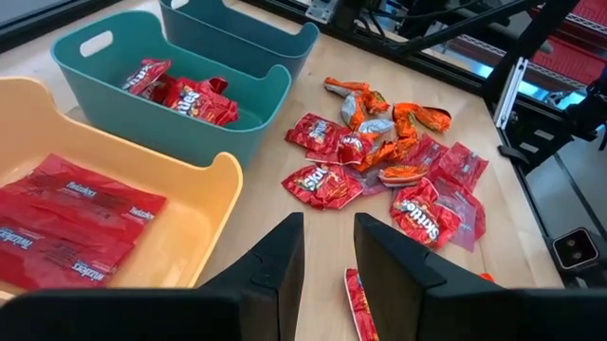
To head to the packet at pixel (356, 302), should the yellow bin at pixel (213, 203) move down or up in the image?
Down
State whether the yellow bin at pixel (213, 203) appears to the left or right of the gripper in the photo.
Left
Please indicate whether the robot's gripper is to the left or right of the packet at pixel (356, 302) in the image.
Left
